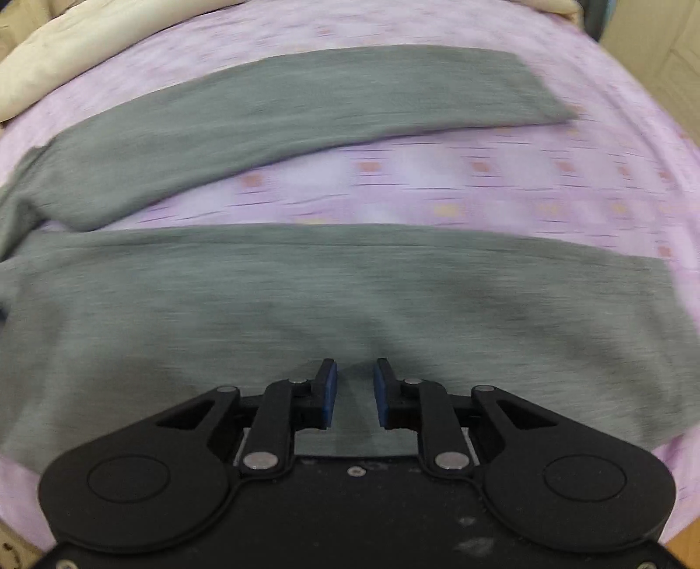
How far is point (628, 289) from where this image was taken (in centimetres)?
18.6

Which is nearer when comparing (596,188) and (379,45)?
(596,188)

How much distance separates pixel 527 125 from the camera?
0.861 feet

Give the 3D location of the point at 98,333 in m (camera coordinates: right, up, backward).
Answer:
(-0.182, -0.031, -0.179)

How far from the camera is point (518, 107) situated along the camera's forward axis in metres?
0.271

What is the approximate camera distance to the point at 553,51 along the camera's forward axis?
36.5cm

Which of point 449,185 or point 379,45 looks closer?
point 449,185

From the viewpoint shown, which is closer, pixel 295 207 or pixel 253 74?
pixel 295 207

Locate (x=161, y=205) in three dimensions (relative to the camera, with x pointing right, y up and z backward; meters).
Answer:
(-0.159, 0.070, -0.229)

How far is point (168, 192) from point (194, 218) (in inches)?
1.77

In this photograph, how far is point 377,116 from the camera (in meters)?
0.259

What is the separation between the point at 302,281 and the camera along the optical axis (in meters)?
0.191

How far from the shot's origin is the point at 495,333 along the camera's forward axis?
6.92 inches

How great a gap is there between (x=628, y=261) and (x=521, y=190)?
11.2 cm

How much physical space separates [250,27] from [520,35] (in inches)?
17.94

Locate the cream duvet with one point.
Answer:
(65, 65)

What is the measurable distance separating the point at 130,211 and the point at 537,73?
50.2 cm

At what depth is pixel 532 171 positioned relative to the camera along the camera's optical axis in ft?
0.775
